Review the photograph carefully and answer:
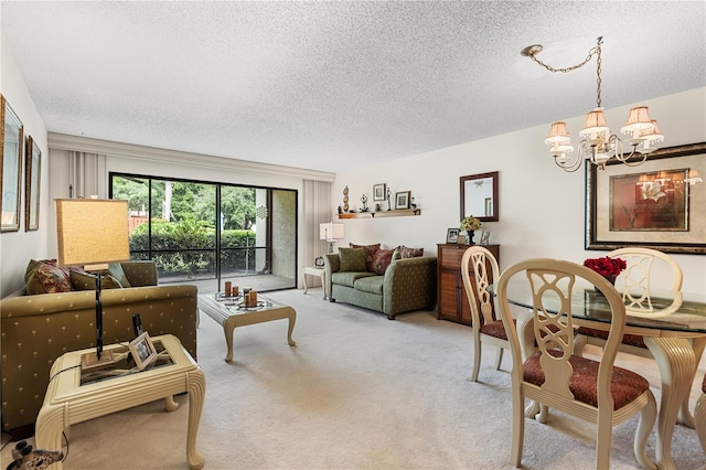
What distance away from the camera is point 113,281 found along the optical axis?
236cm

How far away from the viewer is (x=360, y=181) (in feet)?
21.3

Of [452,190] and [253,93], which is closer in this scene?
[253,93]

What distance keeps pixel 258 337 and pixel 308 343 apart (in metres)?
0.60

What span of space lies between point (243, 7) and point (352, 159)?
3951 millimetres

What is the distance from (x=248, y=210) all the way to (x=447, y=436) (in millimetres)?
5299

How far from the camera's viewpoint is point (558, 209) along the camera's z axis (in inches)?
148

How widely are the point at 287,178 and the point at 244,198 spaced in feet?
2.99

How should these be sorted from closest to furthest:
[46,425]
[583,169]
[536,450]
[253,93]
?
[46,425] < [536,450] < [253,93] < [583,169]

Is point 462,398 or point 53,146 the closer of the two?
point 462,398

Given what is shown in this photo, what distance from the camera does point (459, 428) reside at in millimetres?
1993

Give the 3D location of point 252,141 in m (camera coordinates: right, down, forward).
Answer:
(-1.39, -1.29, 4.63)

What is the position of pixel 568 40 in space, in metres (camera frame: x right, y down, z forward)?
(1.38, -1.24, 2.14)

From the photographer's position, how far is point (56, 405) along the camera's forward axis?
1351mm

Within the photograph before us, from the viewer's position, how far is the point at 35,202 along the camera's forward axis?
3.23 metres

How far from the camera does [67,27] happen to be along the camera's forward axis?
80.0 inches

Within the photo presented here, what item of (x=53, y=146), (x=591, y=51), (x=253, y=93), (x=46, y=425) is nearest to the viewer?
(x=46, y=425)

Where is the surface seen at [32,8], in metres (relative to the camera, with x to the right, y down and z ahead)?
(-1.77, -1.25, 1.86)

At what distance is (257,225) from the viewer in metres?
6.45

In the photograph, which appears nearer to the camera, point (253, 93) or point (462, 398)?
point (462, 398)

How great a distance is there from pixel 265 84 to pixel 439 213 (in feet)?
10.3

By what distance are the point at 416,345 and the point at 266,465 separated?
2.06 m

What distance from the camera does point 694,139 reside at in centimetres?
292
